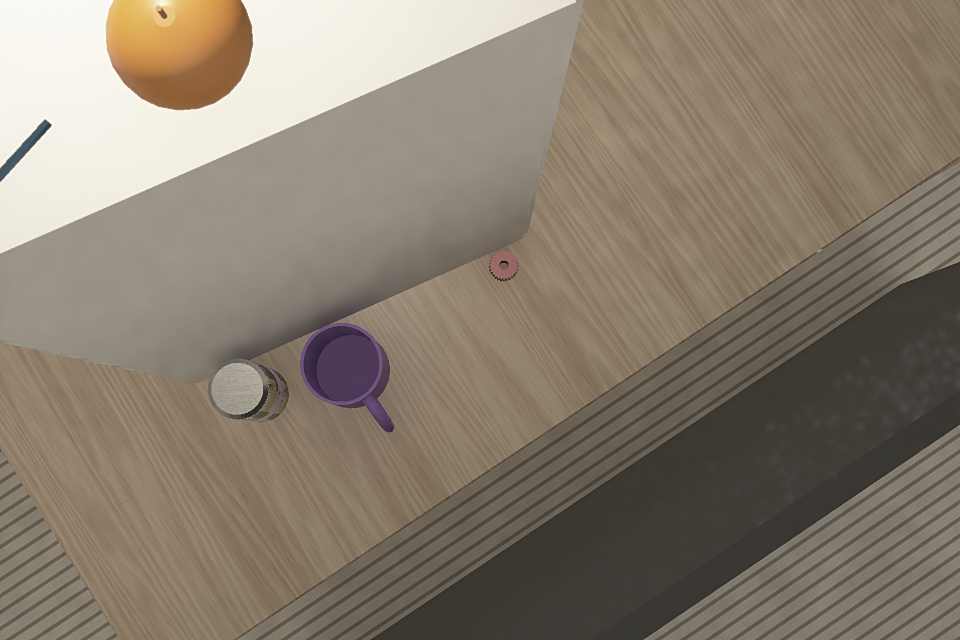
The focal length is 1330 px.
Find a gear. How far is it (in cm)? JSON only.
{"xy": [508, 261], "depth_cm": 127.9}
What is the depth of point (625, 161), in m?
1.31
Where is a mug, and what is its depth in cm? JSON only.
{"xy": [347, 369], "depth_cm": 128.3}
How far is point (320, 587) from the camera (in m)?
2.04
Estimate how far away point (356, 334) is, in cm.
127.3
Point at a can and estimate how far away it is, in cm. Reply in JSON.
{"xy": [247, 391], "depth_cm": 115.0}
